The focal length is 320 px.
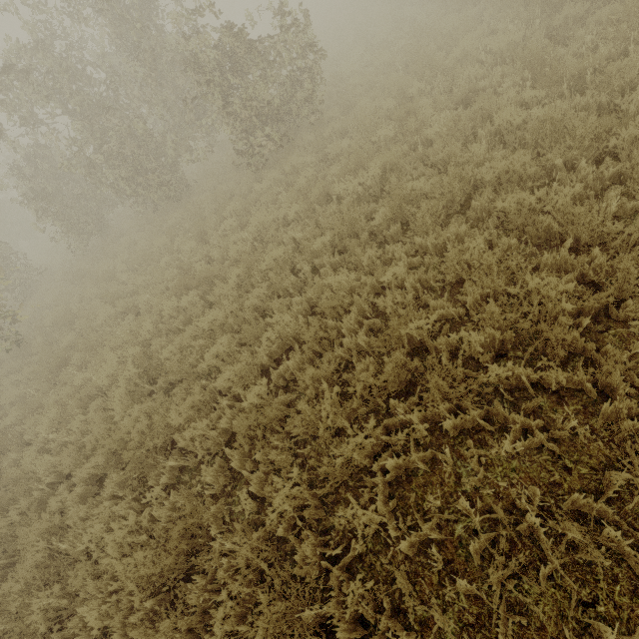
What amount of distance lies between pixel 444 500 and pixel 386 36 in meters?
15.7

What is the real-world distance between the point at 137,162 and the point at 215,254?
5731mm

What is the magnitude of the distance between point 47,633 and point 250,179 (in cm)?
1058

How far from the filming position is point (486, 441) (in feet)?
11.1

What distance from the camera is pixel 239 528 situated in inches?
136

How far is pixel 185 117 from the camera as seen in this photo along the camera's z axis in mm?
10930

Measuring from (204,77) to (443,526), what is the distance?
10887 millimetres

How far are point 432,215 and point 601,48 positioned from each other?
4.44 metres

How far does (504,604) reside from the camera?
261 cm

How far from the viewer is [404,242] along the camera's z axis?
5.70 metres

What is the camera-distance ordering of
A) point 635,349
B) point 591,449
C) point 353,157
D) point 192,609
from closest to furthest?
point 591,449 < point 635,349 < point 192,609 < point 353,157

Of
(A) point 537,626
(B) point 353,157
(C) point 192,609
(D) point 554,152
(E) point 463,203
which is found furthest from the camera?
(B) point 353,157

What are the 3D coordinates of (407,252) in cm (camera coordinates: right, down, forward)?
(149, -114, 539)

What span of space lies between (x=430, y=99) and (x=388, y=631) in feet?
30.5

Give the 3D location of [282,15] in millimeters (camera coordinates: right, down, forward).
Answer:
(-1030, -8363, 8789)

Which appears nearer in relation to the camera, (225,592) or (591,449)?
(591,449)

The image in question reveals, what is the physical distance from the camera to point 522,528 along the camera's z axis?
8.69 ft

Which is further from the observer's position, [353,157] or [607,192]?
[353,157]

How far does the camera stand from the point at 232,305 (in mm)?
6254

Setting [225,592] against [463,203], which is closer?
[225,592]

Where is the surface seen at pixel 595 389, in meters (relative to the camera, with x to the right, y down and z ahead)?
(2.61, 0.66, 3.02)

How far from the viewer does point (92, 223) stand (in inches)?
529

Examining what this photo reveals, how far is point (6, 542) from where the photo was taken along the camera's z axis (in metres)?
5.55
